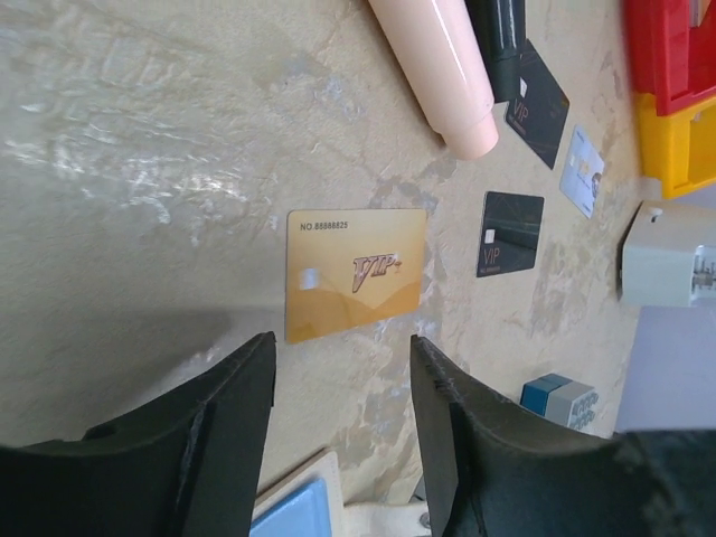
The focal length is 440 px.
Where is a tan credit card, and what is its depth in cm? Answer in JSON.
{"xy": [354, 262], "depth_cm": 19.4}
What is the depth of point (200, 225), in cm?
14.1
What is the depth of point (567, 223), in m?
0.36
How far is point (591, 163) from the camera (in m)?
0.38
